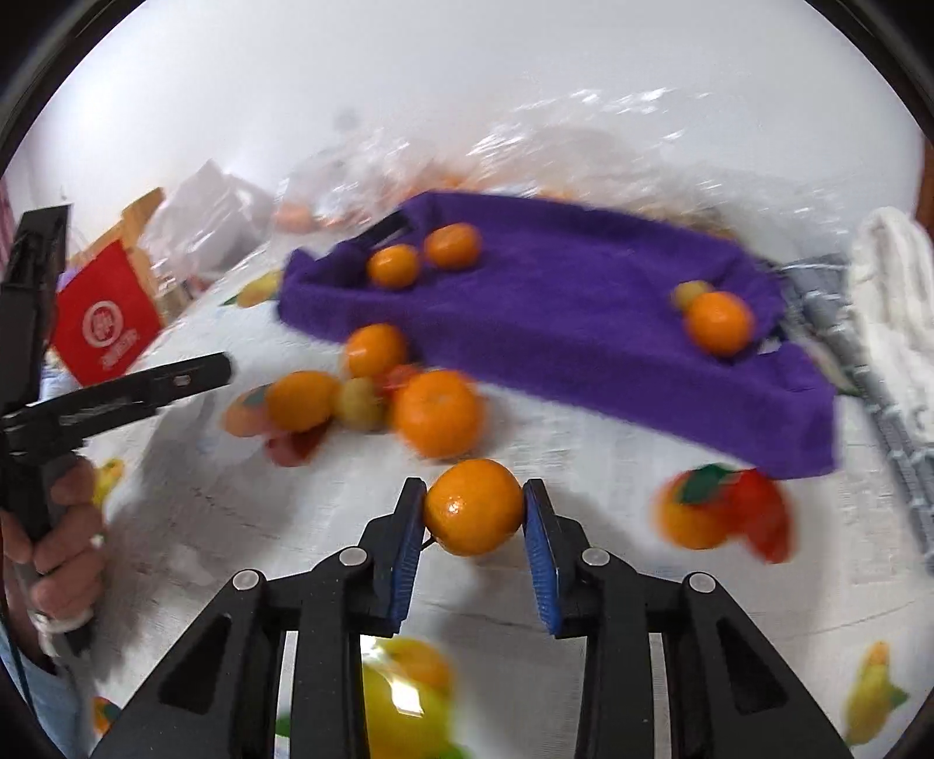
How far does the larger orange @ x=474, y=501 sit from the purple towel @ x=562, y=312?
0.158 meters

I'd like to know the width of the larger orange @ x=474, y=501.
0.032 meters

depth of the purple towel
0.224 meters

